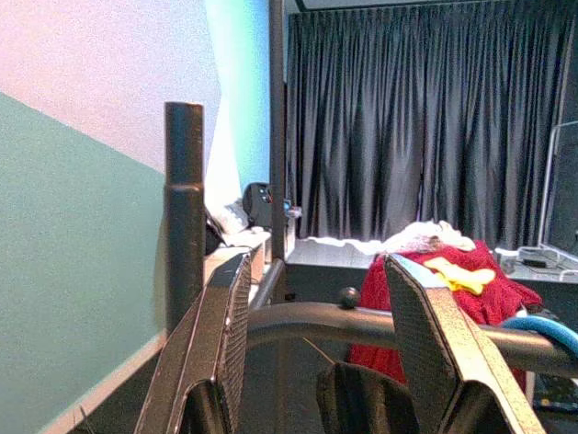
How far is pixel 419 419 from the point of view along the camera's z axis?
0.08 metres

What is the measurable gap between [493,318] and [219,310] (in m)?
1.25

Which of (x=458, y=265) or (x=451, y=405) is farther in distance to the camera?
(x=458, y=265)

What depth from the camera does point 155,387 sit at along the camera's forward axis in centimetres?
6.7

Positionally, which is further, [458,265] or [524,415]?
[458,265]

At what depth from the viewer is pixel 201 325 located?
0.08m

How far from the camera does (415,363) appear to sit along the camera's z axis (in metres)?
0.08

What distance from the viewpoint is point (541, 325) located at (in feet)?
0.53

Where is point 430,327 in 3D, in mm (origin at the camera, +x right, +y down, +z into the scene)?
(29, 23, 77)

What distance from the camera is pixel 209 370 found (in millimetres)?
68

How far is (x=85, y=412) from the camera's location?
1.30 m

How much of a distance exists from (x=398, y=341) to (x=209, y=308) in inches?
1.99

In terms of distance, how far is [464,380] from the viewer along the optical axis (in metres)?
0.07

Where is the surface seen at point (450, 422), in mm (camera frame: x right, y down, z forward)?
(31, 39, 71)

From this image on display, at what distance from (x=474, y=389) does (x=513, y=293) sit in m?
1.31

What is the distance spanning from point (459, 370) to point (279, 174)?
2.100ft

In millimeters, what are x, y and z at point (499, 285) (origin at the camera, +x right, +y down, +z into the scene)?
(695, 226, 1234)

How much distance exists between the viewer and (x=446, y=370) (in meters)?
0.07
